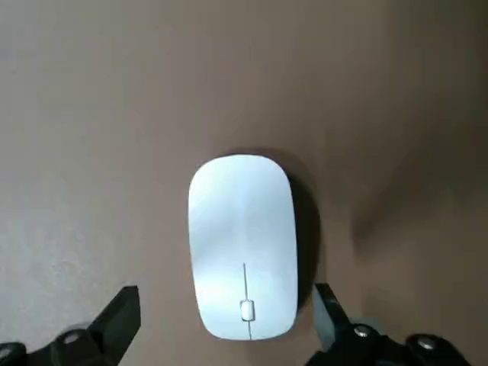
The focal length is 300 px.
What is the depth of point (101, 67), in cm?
16.6
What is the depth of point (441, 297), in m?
0.184
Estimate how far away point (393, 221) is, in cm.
17.8
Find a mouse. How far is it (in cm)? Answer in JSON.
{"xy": [241, 213], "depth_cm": 15.9}
